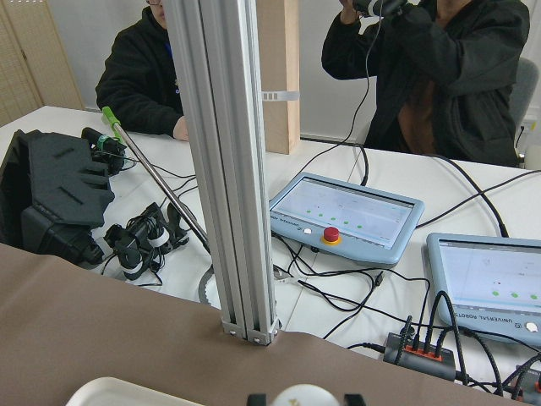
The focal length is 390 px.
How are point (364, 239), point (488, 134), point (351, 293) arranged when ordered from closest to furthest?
point (351, 293), point (364, 239), point (488, 134)

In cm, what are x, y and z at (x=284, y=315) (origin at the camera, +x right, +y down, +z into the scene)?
(2.2, 19.0, 65.7)

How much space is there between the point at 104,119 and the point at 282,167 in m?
0.565

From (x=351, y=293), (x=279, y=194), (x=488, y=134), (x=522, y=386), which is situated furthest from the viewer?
(x=488, y=134)

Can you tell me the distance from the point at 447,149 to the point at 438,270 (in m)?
0.678

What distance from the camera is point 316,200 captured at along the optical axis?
863mm

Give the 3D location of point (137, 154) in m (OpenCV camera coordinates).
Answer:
(-0.342, -0.121, 0.995)

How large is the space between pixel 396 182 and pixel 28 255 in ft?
2.575

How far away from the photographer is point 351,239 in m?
0.748

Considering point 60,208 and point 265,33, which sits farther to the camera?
point 265,33

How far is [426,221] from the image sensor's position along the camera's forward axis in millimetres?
830

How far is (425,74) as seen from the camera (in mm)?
1139

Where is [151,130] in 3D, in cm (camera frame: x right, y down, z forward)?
(-37.7, -22.4, 123.0)

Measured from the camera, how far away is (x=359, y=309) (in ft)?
2.160

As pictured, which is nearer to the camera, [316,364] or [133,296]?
[316,364]

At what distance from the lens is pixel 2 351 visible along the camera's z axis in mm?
503

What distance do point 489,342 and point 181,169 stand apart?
807 millimetres

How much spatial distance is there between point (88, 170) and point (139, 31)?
72.8 centimetres

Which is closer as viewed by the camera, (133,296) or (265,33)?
(133,296)

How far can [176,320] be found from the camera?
1.731ft

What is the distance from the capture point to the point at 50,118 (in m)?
1.370

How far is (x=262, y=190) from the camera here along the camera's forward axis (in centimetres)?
37.4

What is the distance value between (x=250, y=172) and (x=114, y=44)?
125.6 cm
